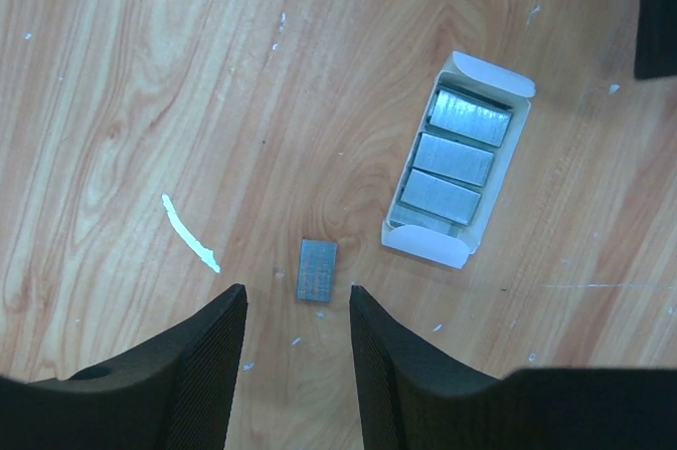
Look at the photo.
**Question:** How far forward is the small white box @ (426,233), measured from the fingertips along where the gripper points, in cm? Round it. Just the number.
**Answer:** 1

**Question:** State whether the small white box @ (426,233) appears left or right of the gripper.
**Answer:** right

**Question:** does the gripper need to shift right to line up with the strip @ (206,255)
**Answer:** Nope

